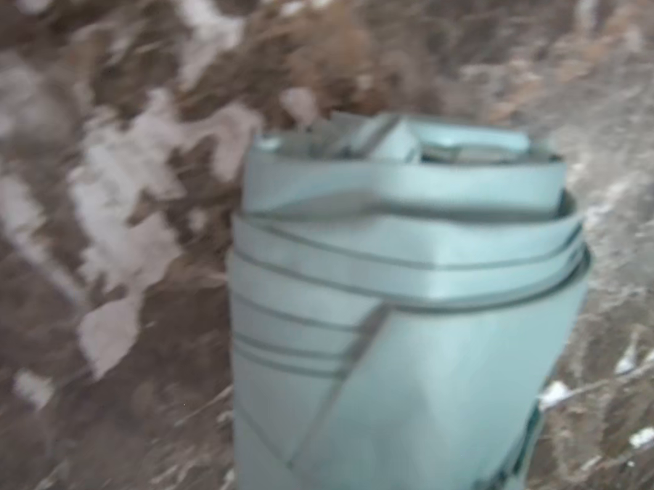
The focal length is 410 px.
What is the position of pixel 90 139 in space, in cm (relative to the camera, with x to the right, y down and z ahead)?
(-4.5, -1.9, 8.7)

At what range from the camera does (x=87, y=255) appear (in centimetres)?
9.4

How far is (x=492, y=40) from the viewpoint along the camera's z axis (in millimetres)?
83

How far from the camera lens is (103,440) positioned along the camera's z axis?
4.21 inches

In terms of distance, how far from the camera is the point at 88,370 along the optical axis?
0.10 m

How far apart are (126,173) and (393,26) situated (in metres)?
0.06

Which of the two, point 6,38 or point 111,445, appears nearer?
point 6,38

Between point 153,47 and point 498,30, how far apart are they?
6.8 cm

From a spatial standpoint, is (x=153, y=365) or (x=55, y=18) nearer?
(x=55, y=18)

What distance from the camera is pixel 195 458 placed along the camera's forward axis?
0.11 m

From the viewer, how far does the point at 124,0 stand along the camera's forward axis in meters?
0.08

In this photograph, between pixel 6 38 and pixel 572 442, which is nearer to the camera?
pixel 6 38

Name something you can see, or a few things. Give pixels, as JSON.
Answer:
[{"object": "mint umbrella", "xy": [400, 334]}]

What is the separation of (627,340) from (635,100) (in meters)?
0.06

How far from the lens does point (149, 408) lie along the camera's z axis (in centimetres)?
10.5

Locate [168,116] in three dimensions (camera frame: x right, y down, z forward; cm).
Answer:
(-3.0, -2.4, 8.6)

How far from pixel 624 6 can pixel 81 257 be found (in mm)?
125

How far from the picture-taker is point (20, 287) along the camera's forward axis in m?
0.10
